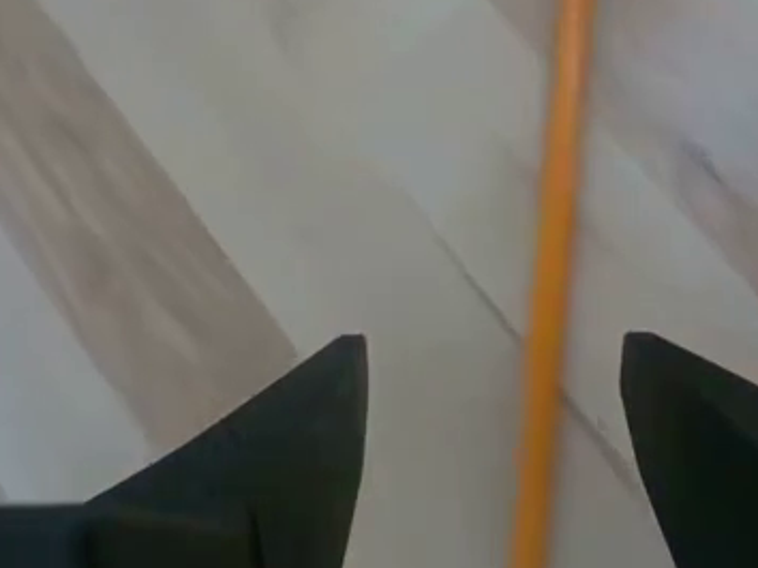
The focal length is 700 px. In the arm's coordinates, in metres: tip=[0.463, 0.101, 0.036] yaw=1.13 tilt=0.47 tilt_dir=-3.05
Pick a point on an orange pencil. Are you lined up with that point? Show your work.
Orange pencil: at (555, 213)
Spot straight below the gripper: (527, 331)
Offset right in the image: about 0.006 m
Offset up in the image: about 0.026 m
Image right, in the arm's axes = (cos(yaw), sin(yaw)) = (cos(1.13), sin(1.13)) = (0.427, 0.904)
Image up, in the arm's axes = (-sin(yaw), cos(yaw)) = (-0.904, 0.427)
Move = offset right * image right + offset up * image up = 0.006 * (0.427, 0.904) + 0.026 * (-0.904, 0.427) = (-0.021, 0.017) m
New position = tip + move = (0.463, 0.101) + (-0.021, 0.017) = (0.442, 0.118) m
Length of the move = sqrt((-0.021)^2 + 0.017^2) = 0.027 m
Lined up (within 0.02 m)? 0.027 >= 0.02, so no
